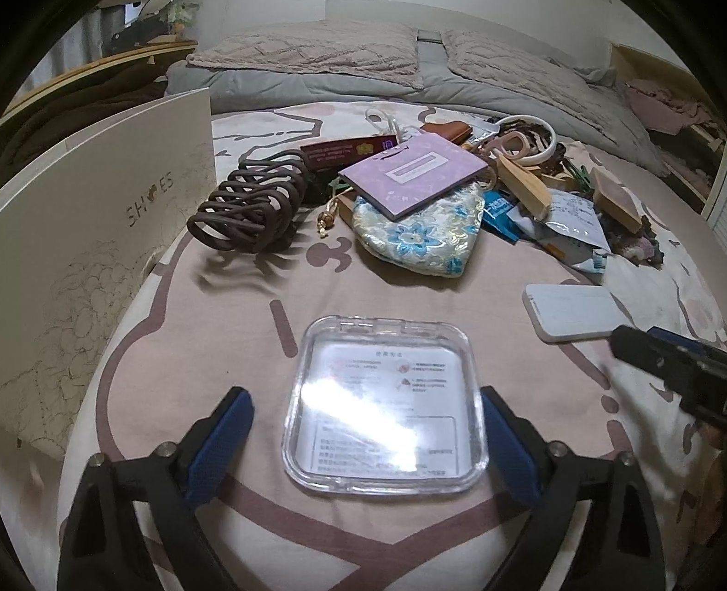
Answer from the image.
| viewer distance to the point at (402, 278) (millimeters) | 156 |
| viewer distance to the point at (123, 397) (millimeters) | 95 |
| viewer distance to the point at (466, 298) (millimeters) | 149 |
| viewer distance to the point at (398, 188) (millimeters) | 178 |
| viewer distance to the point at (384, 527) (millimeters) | 72 |
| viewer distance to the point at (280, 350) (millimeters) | 124 |
